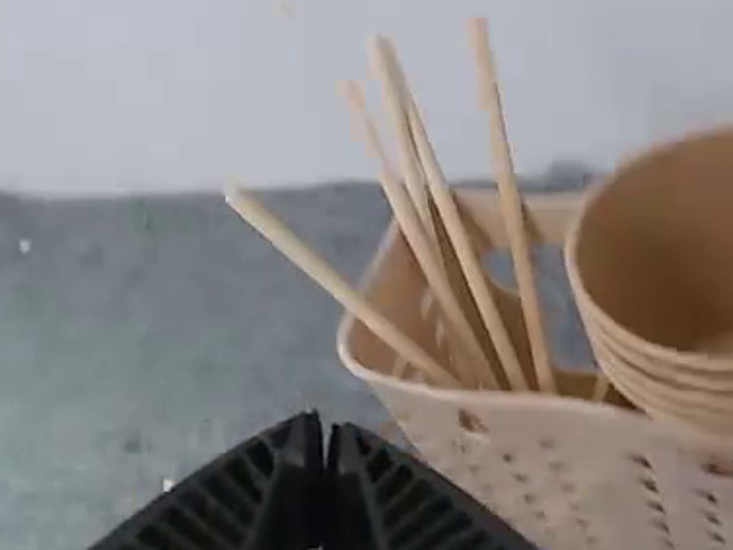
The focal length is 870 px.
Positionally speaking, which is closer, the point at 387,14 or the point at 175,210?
the point at 387,14

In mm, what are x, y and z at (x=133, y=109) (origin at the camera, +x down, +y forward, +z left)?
(-106, 567, 150)

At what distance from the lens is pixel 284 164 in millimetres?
566

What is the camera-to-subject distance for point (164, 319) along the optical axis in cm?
53.1

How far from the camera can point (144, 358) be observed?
0.516 m

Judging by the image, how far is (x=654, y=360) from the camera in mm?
211

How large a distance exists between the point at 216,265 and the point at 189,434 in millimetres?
118

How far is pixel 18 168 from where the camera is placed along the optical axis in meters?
0.656

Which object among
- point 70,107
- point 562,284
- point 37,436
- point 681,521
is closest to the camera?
point 681,521

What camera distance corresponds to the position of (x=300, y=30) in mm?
474

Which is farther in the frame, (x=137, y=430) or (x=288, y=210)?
(x=288, y=210)

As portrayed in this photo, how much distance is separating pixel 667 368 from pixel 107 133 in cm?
47.0

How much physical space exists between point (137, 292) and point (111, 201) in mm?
101

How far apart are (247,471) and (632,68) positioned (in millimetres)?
378

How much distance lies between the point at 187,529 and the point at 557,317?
351mm

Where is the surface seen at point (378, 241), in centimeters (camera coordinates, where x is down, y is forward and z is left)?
(-1.9, 50.6, -0.7)

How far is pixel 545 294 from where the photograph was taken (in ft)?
1.450

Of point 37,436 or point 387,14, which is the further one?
point 37,436

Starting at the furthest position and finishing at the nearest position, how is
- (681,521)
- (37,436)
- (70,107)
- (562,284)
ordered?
(70,107) > (37,436) > (562,284) > (681,521)

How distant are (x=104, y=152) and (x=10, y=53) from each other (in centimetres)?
8.8

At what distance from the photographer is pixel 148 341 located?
1.718ft

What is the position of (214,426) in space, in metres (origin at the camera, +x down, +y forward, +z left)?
(0.080, 0.465, 0.080)

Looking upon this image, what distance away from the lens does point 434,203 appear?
0.301m
